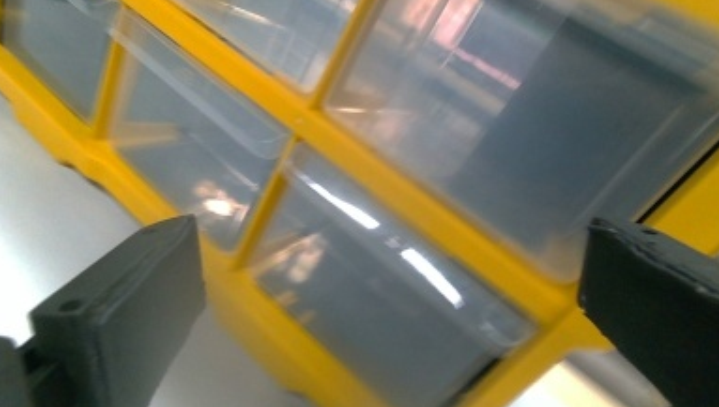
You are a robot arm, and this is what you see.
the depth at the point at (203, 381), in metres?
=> about 0.178 m
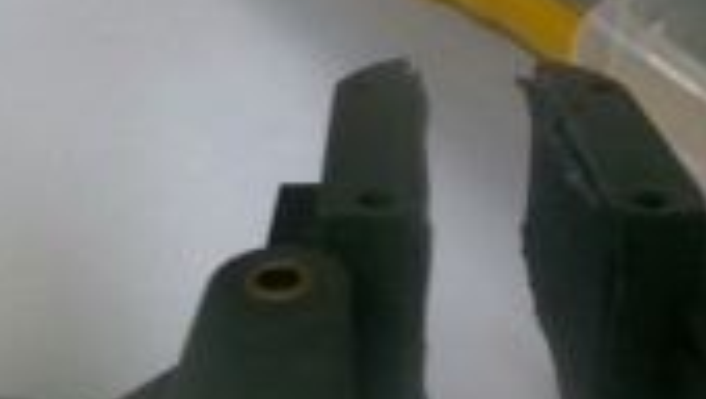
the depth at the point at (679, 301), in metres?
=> about 0.078 m
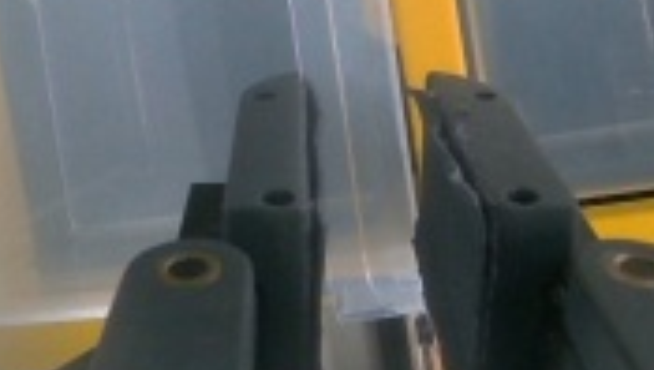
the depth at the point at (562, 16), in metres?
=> about 0.159 m
